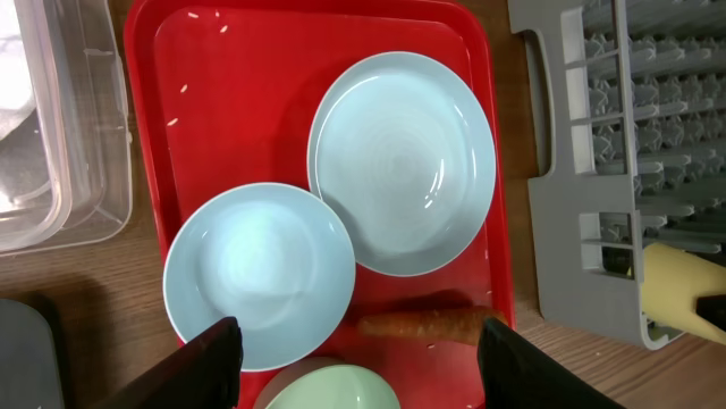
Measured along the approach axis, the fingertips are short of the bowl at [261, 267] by 15.5 centimetres.
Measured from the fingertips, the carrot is 25.1 centimetres away.
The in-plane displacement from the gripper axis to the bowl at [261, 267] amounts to 7.5 centimetres left and 9.0 centimetres down.
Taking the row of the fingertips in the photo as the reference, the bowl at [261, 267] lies above it.
